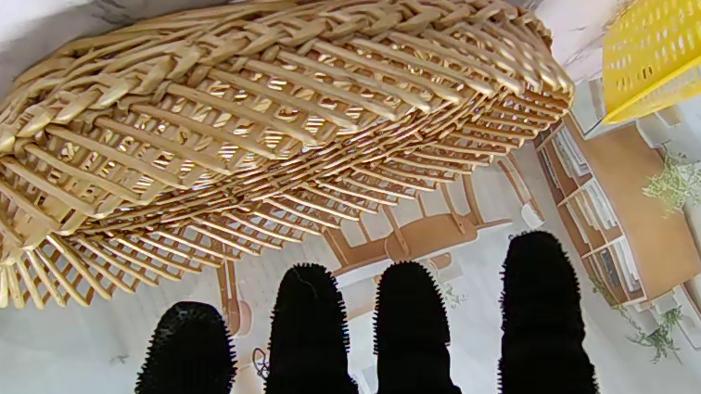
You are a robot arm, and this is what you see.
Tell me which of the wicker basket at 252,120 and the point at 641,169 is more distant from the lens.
point at 641,169
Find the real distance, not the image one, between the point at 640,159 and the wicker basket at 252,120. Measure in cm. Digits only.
102.4
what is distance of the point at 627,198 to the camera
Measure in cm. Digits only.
95.8
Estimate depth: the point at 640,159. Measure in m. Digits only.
0.988
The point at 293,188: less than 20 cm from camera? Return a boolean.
false
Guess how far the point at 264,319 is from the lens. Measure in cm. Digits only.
67.9
